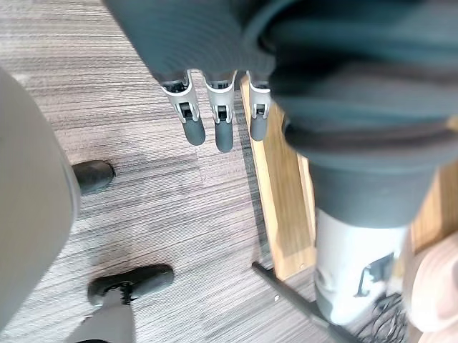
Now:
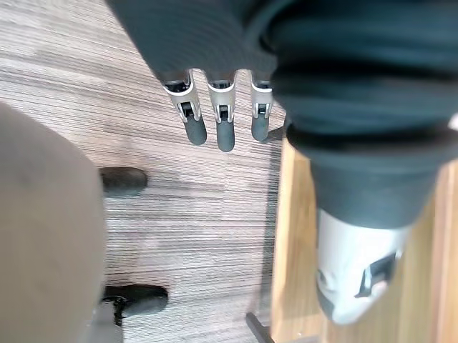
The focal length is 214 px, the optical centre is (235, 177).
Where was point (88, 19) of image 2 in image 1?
out of view
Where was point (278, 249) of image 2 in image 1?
[265, 202]
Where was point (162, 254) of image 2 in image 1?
[154, 234]
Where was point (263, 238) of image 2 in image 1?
[249, 193]
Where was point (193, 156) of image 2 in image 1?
[154, 131]
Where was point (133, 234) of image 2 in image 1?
[118, 224]
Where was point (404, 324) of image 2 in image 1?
hidden
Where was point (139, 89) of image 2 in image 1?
[68, 73]
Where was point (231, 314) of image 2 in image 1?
[238, 268]
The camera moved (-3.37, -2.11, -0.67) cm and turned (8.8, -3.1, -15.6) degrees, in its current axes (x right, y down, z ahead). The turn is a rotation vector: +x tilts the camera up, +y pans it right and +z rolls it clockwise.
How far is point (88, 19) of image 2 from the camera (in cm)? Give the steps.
In image 1: out of view, so can't triangulate
Estimated depth ≈ 45.6 cm
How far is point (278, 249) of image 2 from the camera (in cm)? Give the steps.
In image 1: (265, 202)
Lens distortion: small
Corrected for the turn = (265, 202) rotated by (-8.8, 3.1, 15.6) degrees = (265, 245)
Parallax in x = 265 − 278 = -13 px
Pixels from centre = 265 − 235 = 30 px
Depth = (focal length × move right − pixels from centre × move ahead) ÷ parallax = (214 × (-3.37) − 30 × (-0.67)) ÷ (-13) = (-721.18 − (-20.1)) ÷ (-13) = -701.08 ÷ (-13) = 53.9 cm
